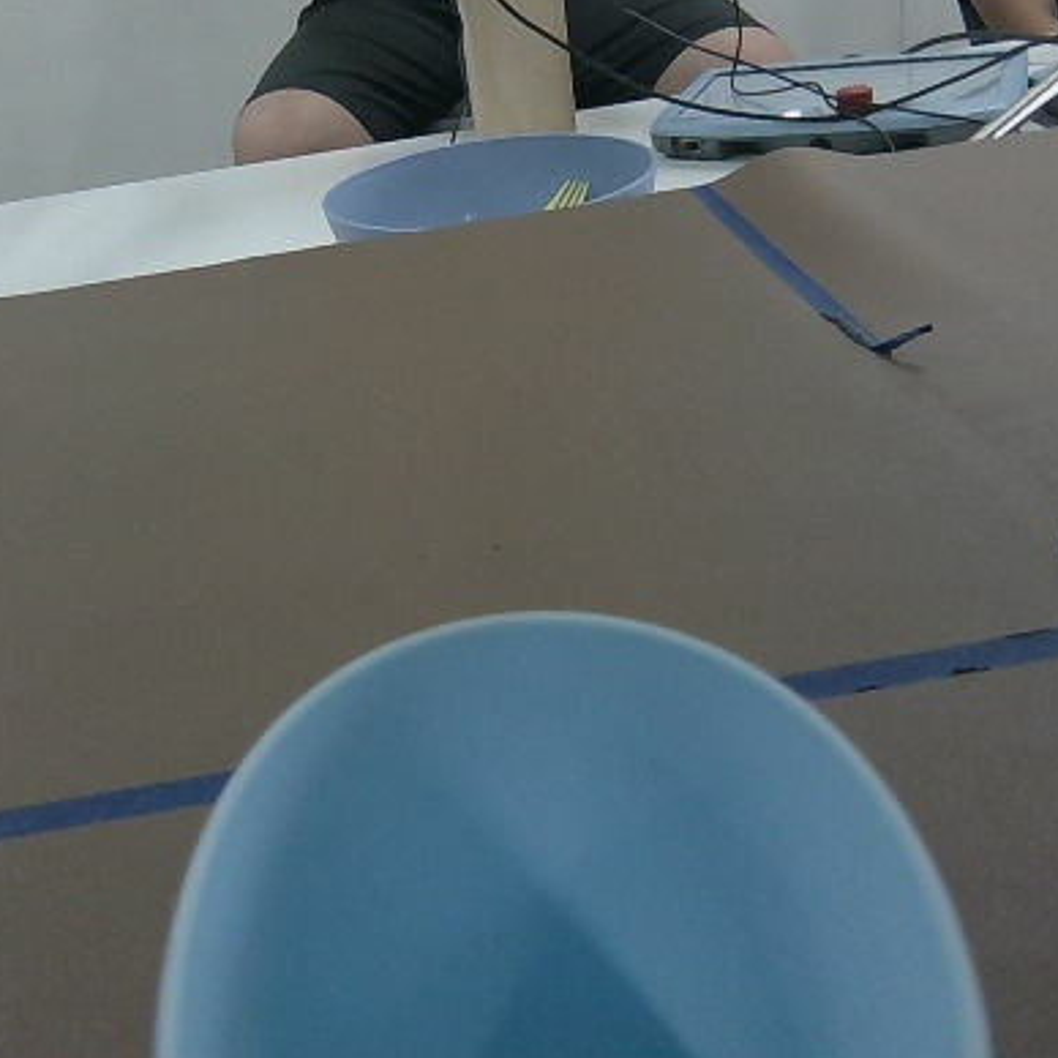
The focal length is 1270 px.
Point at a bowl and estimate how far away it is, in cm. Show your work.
Pixel: (475, 178)
Endpoints: (327, 204), (650, 152)
Apparent size = √((650 − 327)² + (204 − 152)²) = 327 px
True size ≈ 19.6 cm
Distance from the camera = focal length × true size ÷ apparent size = 1270 × 19.6 ÷ 327 = 76.1 cm
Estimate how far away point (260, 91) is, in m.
1.396
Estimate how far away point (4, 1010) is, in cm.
23.7
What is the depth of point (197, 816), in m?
0.277
